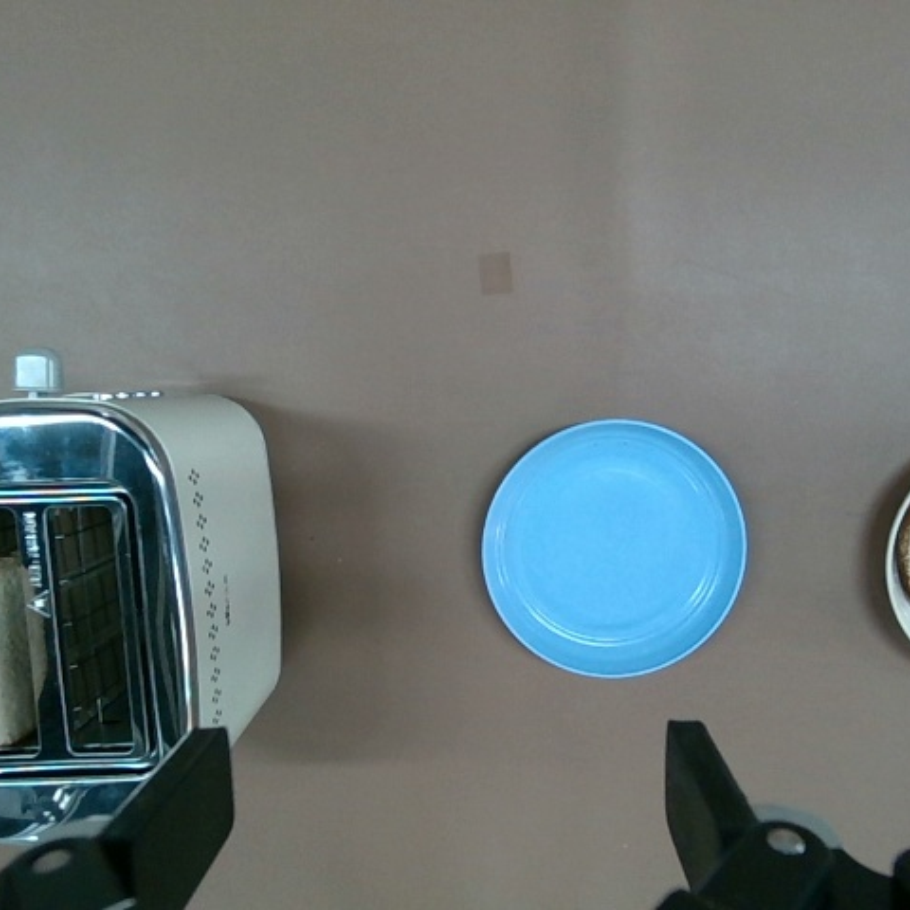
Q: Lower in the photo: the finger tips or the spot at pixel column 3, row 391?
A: the finger tips
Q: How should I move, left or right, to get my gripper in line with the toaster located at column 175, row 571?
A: left
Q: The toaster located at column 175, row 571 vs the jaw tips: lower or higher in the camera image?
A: higher
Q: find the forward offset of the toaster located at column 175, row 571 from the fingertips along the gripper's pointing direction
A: 227 millimeters
